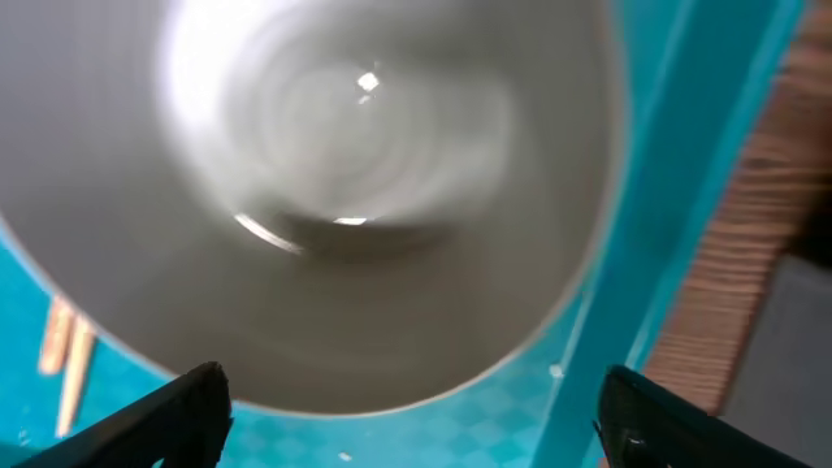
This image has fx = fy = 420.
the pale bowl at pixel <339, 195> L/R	left
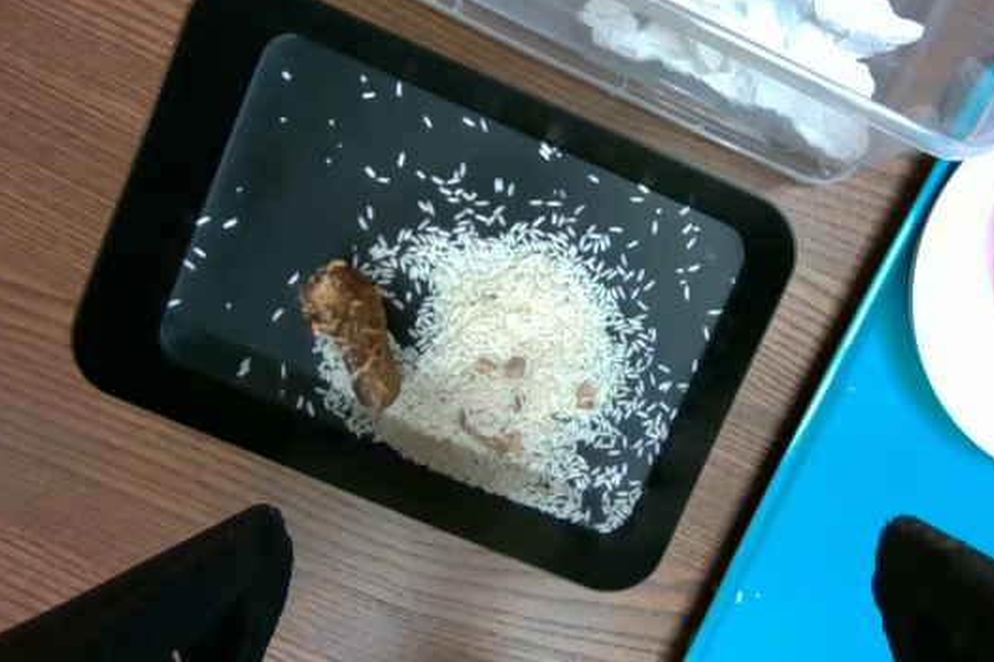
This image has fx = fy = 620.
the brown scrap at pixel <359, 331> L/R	left
